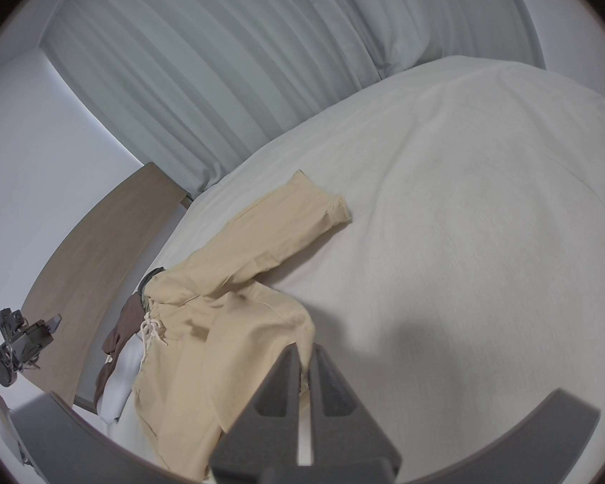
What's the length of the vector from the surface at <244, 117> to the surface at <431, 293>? The direct distance between the surface at <244, 117> and the surface at <431, 293> works out to 1219 mm.
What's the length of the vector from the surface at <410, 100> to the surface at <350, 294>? The direct distance between the surface at <410, 100> and the surface at <350, 294> works out to 492 mm.
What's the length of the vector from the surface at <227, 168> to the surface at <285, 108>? The direct distance between the surface at <227, 168> and the surface at <285, 108> works out to 548 mm.
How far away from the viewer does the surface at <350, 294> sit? Judging by eye, the surface at <350, 294> is 138 mm from the camera.
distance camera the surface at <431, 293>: The camera is separated from the surface at <431, 293> by 102 mm.
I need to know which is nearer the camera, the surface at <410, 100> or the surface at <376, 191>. From the camera's viewpoint, the closer of the surface at <410, 100> and the surface at <376, 191> is the surface at <376, 191>.
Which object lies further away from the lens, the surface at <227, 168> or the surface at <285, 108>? When the surface at <227, 168> and the surface at <285, 108> are compared by camera distance, the farther is the surface at <227, 168>.
